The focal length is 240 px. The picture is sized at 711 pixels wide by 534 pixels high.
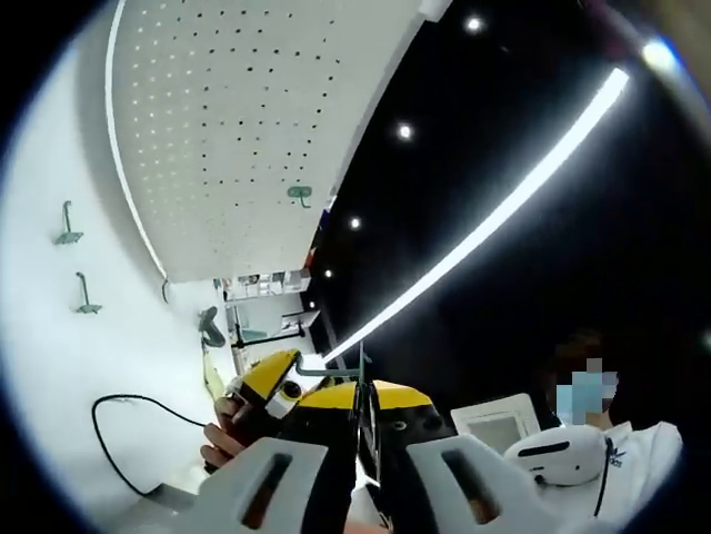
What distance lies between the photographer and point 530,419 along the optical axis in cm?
118.8

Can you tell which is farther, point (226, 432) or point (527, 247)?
point (527, 247)

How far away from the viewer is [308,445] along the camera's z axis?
5.4cm

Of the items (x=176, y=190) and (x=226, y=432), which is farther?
(x=176, y=190)

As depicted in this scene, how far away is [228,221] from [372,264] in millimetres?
3308

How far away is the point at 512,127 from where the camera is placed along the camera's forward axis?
1.479 m

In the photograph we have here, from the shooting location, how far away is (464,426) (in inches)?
71.78

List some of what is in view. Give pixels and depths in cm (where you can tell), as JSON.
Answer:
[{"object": "black cable", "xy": [93, 416]}, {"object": "thin green hook", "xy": [333, 373]}, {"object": "white headset", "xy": [561, 456]}, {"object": "white table", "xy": [44, 334]}, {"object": "white pegboard mounting plate", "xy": [222, 122], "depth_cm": 21.8}]

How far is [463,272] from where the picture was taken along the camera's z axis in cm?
233.1

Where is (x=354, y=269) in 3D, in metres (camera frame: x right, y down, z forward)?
(-0.109, -0.043, 4.101)

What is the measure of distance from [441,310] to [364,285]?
1.575 m

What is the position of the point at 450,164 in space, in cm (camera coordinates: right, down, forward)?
(95.2, -115.2, 219.0)

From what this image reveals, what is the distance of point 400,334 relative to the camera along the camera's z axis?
132.20 inches

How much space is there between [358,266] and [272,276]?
181.5cm

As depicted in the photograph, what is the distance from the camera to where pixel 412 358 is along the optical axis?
10.449ft

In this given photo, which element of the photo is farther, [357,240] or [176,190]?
[357,240]

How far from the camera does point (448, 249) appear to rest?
244.7 centimetres

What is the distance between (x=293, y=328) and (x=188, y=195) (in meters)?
2.282
